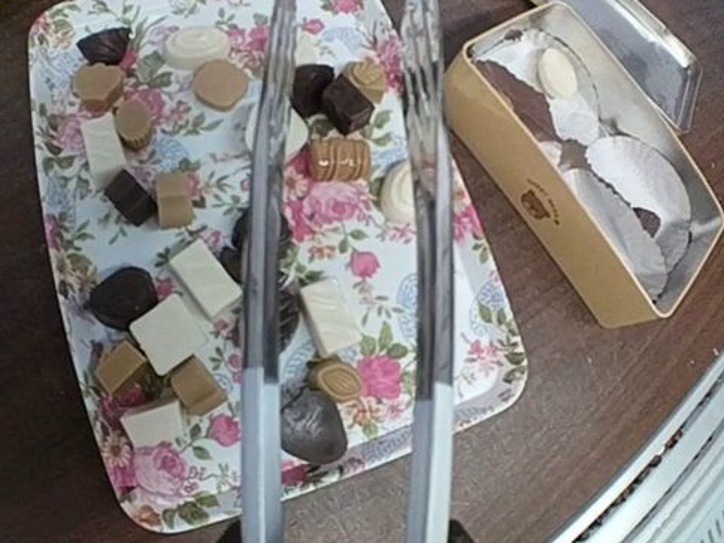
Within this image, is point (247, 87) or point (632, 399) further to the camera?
point (632, 399)

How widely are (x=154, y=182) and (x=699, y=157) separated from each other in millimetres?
422

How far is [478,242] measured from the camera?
264mm

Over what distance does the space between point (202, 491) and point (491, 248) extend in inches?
7.94

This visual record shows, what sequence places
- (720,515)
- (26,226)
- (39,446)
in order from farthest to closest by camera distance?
(720,515) > (26,226) > (39,446)

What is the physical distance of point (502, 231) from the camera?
0.29m

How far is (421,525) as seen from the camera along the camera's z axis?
6.8 centimetres

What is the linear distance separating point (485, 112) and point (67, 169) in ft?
0.74

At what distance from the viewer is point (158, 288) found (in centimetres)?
22.7

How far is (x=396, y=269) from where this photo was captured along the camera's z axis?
260 millimetres

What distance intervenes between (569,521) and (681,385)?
131 millimetres

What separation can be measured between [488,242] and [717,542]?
297mm

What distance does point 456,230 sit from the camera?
0.891ft

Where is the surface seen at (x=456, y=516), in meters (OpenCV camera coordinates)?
(0.051, 0.129, 0.241)

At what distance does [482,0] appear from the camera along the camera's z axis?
33.5 cm

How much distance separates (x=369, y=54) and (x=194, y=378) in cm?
21.4

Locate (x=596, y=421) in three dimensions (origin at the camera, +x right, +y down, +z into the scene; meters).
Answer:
(0.144, 0.090, 0.276)

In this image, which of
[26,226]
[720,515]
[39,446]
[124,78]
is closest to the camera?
[39,446]

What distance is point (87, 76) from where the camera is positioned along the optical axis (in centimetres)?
22.7

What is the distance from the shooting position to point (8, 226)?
21.6 centimetres

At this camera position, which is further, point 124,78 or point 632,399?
point 632,399

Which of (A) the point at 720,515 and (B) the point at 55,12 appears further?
(A) the point at 720,515

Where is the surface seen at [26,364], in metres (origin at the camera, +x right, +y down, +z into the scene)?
(-0.163, 0.045, 0.204)
